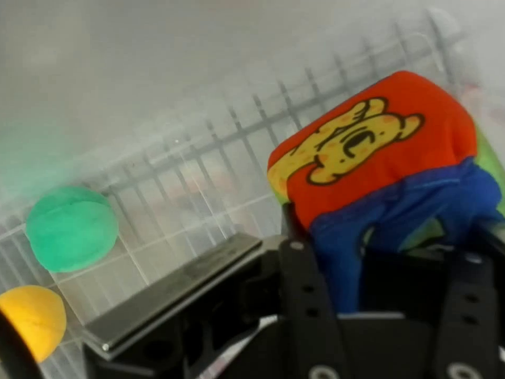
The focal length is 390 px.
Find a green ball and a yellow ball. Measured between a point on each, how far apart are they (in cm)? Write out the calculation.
Green ball: pixel (72, 222), depth ~ 27.2 cm
Yellow ball: pixel (30, 304), depth ~ 32.5 cm
Gap across the image ~ 9.3 cm
Depth gap = 32.5 - 27.2 = 5.3 cm
Total distance = sqrt(gap across the image**2 + depth gap**2) = sqrt(9.3**2 + 5.3**2) = 10.7 cm
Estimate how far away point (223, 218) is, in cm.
30.5
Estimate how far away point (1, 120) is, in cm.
31.9
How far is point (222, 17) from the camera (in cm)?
25.9
